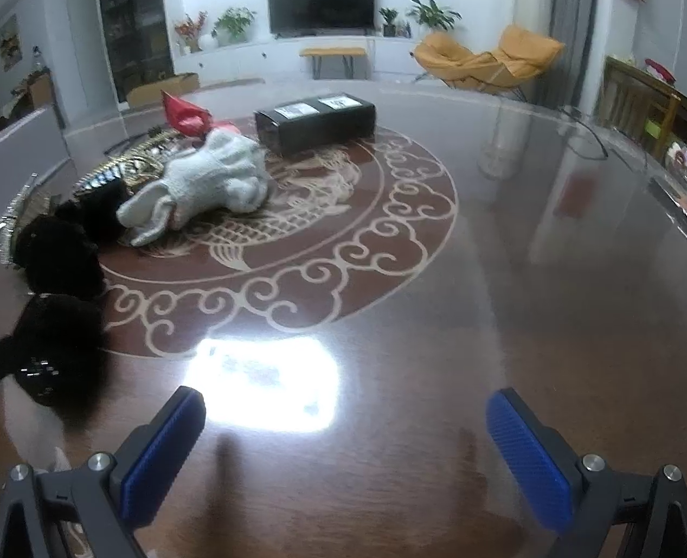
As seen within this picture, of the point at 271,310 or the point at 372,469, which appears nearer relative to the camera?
the point at 372,469

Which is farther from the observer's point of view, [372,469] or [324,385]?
[324,385]

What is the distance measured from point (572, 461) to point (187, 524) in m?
0.126

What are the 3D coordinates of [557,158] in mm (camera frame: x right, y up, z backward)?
(239, 138, -301)

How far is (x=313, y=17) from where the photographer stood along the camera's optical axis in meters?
2.211

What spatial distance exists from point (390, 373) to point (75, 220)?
0.228 metres

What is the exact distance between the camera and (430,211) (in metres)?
0.215

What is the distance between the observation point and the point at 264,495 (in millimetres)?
99

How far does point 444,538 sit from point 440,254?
0.145 m

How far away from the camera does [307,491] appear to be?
0.101m

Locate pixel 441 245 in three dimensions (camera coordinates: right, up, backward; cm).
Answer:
(5.8, 2.0, -19.0)

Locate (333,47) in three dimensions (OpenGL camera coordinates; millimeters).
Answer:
(-77, 1882, -2236)

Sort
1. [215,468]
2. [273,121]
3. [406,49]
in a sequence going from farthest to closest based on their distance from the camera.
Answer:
1. [406,49]
2. [273,121]
3. [215,468]

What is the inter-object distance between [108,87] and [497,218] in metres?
4.171

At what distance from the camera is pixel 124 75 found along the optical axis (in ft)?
7.870

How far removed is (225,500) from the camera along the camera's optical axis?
0.315 ft

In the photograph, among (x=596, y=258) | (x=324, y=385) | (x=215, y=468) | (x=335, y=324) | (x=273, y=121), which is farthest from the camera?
(x=273, y=121)

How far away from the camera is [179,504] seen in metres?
0.093

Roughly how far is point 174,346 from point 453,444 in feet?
0.431

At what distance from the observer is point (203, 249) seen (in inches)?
7.55

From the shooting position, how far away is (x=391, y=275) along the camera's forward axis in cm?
17.4

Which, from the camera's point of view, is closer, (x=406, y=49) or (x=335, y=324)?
(x=335, y=324)

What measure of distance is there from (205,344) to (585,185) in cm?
35.4
